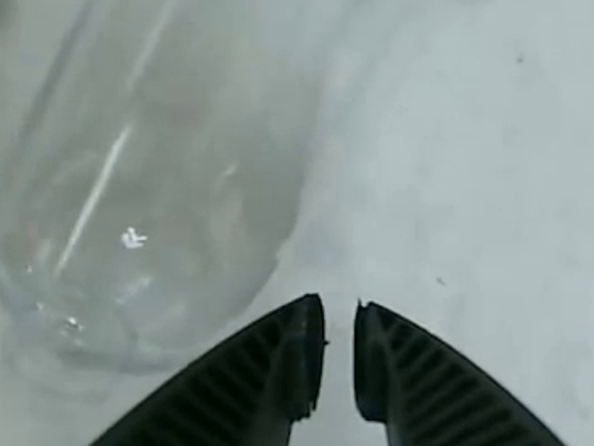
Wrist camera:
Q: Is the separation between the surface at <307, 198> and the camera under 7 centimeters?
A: No.
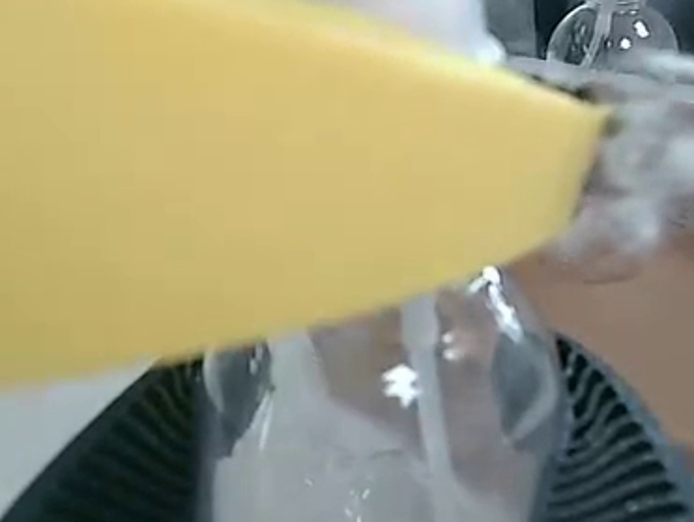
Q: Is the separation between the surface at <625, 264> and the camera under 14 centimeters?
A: No.
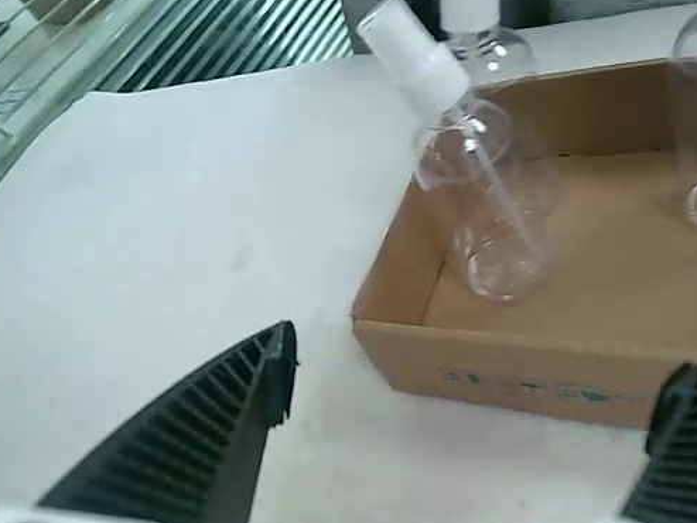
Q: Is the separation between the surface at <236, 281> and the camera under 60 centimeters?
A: Yes.
